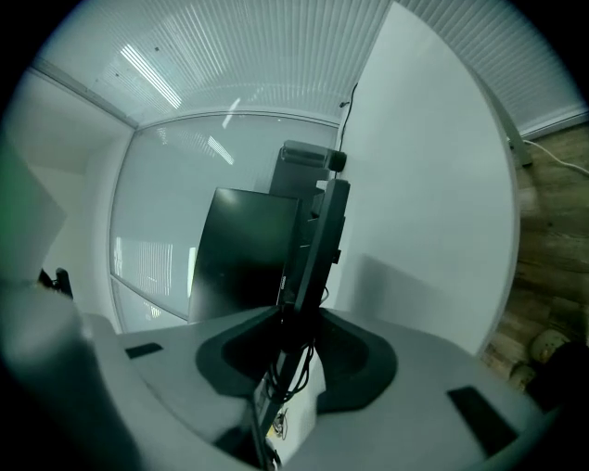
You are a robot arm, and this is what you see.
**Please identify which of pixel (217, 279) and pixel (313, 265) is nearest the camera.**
I'd say pixel (313, 265).

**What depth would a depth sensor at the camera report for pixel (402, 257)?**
Roughly 11.7 cm from the viewpoint.

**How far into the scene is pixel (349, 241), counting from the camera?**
That's 27.1 cm.

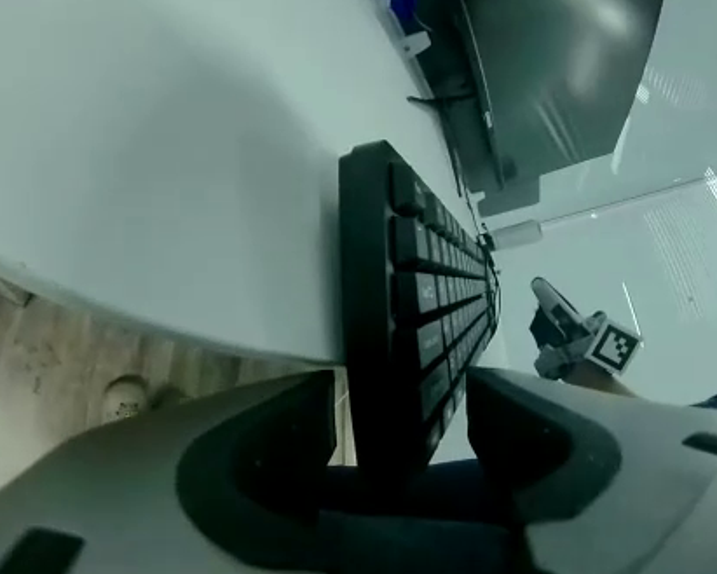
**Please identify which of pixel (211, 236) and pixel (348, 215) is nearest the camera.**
I'd say pixel (211, 236).

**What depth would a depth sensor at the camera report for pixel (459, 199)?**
Roughly 55.3 cm from the viewpoint.

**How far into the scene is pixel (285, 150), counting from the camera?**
That's 9.7 cm.

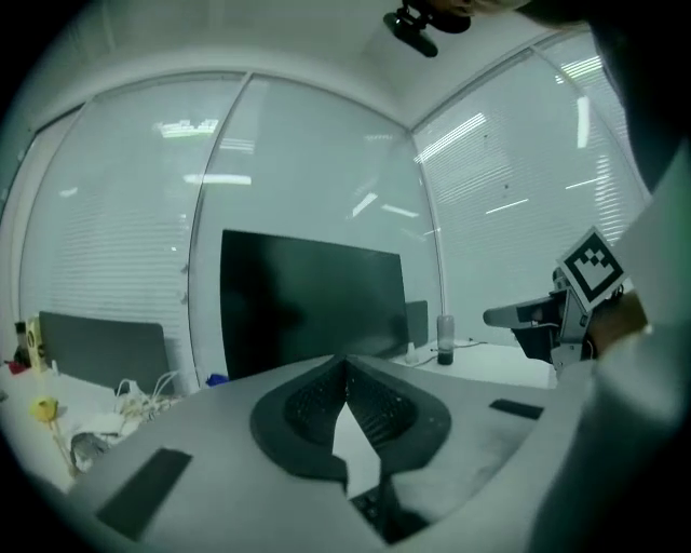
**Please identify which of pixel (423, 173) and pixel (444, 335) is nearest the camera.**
I'd say pixel (444, 335).

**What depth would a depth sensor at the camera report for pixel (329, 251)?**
Roughly 44.5 cm from the viewpoint.

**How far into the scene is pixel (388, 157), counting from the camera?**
That's 86.9 cm.

